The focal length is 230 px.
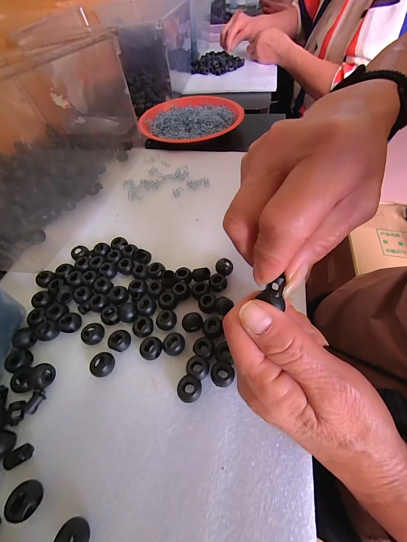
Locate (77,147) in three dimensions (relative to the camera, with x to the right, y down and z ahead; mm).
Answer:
(-234, -240, 452)

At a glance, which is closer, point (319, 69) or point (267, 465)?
point (267, 465)

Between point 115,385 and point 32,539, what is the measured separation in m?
0.092

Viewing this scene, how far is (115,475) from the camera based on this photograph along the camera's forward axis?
0.180m

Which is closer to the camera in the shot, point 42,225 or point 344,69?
point 42,225

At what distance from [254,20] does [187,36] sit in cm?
46.2

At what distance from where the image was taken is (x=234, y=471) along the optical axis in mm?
168

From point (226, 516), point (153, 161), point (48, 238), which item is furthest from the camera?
point (153, 161)

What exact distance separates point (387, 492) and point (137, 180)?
1.388 feet

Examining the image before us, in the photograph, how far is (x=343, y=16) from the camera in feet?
2.299

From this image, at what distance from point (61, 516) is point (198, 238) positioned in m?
0.252

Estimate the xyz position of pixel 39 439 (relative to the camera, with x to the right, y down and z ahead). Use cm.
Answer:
(-12.1, 12.4, 19.8)

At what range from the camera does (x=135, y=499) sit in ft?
0.561

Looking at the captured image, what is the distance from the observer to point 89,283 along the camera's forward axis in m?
0.266

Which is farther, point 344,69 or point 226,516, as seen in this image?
point 344,69

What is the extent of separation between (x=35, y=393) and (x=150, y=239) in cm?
18.2

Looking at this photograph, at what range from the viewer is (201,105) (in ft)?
1.792

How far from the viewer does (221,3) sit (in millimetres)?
1718

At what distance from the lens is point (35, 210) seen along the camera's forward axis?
0.341 meters

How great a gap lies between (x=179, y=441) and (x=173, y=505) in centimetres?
3.3

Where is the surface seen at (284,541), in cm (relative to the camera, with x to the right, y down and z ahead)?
(5.0, 15.9, 14.7)

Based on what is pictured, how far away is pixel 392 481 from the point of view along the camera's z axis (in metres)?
0.120

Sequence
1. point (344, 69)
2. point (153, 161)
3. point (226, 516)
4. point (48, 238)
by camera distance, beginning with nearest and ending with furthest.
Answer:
1. point (226, 516)
2. point (48, 238)
3. point (153, 161)
4. point (344, 69)
